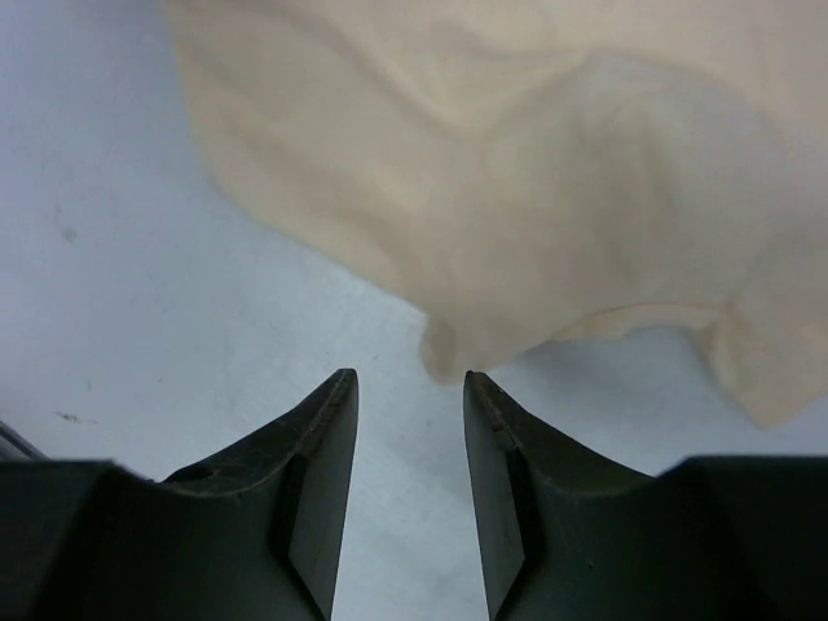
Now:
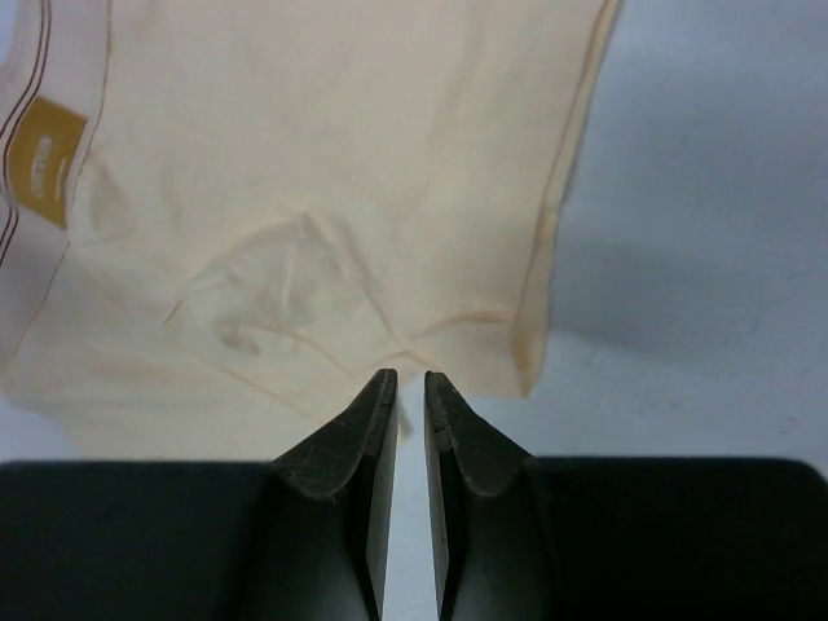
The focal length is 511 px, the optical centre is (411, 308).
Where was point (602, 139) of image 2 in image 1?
out of view
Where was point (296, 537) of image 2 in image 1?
on the gripper
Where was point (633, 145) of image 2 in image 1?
out of view
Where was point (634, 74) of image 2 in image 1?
out of view
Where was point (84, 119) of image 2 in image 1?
out of view
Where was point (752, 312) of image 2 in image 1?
out of view
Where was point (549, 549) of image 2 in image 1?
on the gripper
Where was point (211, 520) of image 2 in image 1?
on the gripper
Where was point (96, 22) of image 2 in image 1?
out of view
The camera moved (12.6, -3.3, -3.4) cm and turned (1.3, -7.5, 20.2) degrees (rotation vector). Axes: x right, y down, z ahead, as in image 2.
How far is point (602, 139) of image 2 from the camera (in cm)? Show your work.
Match in image 1: out of view, so can't triangulate
Estimated depth: about 16.3 cm
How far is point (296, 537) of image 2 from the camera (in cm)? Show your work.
Match in image 1: it moves with the camera, so can't triangulate
Estimated depth: about 4.7 cm
